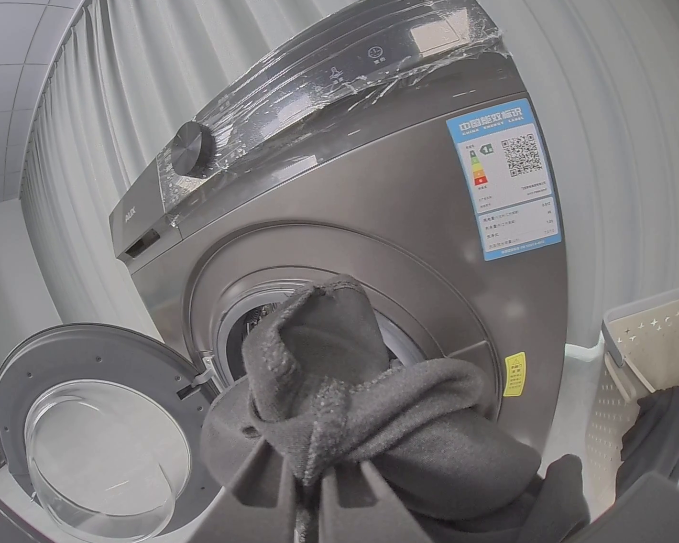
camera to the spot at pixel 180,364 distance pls 13.2 in
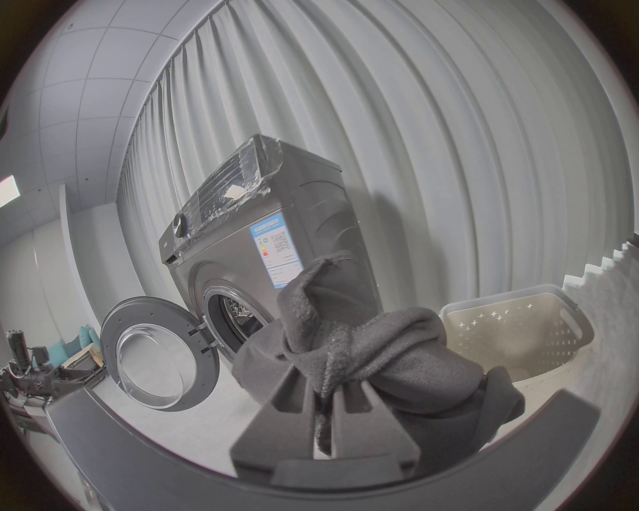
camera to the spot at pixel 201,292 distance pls 17.7 in
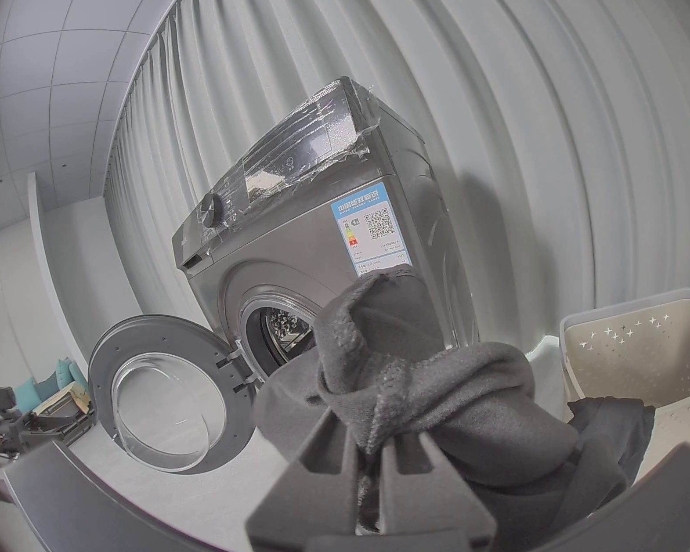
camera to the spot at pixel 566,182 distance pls 17.8 in
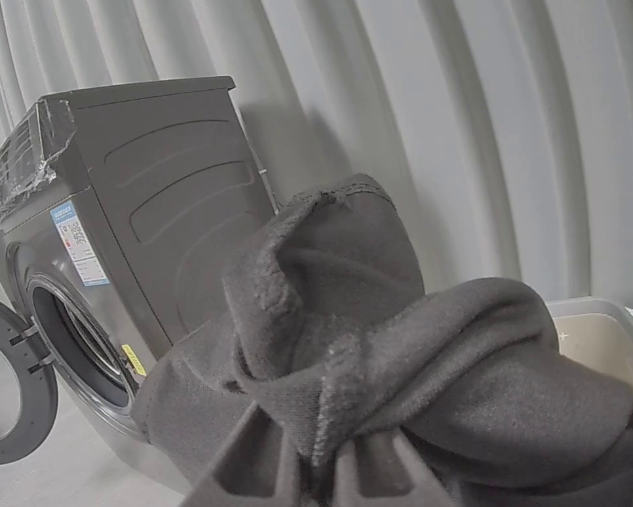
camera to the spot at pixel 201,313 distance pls 19.6 in
